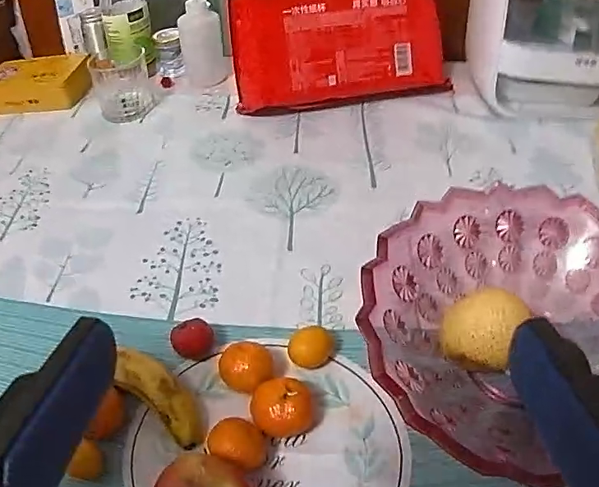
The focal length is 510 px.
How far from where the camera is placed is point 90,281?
0.452 m

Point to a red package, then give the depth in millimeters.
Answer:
(336, 52), 596 millimeters

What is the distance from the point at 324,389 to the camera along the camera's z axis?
1.223ft

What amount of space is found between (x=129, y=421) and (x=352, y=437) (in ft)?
0.549

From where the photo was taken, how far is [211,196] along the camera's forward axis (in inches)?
20.96

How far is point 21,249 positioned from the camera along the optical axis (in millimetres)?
482

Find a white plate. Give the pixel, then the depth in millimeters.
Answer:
(361, 476), 322 millimeters

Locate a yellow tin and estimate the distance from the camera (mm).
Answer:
[34, 84], 656 mm

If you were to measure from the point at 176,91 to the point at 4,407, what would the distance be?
68.5cm

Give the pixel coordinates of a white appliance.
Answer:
(566,24)

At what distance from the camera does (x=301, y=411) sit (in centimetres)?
32.9

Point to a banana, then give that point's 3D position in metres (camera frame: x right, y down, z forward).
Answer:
(159, 390), at (-0.100, 0.108, 0.344)

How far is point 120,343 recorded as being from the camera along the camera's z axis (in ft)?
1.328

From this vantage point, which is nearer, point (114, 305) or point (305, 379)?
point (305, 379)

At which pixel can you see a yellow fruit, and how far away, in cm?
(484, 326), 32.4 cm

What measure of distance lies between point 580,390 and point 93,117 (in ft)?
2.329

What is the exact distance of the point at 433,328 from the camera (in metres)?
0.385

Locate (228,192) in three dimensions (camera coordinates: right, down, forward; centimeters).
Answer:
(-7.6, -5.4, 53.6)

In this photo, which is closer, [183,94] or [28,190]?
[28,190]

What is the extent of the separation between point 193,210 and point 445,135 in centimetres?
32.0

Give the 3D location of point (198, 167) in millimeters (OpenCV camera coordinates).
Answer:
(-118, -87, 570)

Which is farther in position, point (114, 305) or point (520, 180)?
point (520, 180)

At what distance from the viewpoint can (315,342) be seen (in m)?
0.374
